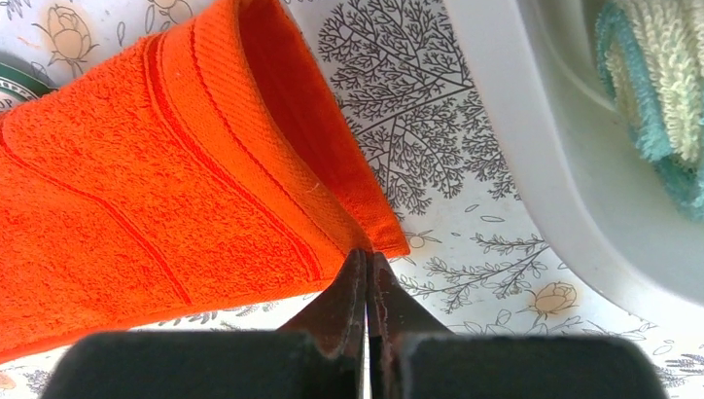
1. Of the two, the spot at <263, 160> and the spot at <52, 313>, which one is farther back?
The spot at <52, 313>.
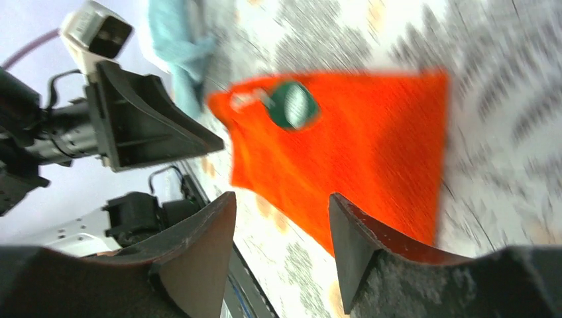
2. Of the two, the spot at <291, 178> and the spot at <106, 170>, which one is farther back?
The spot at <106, 170>.
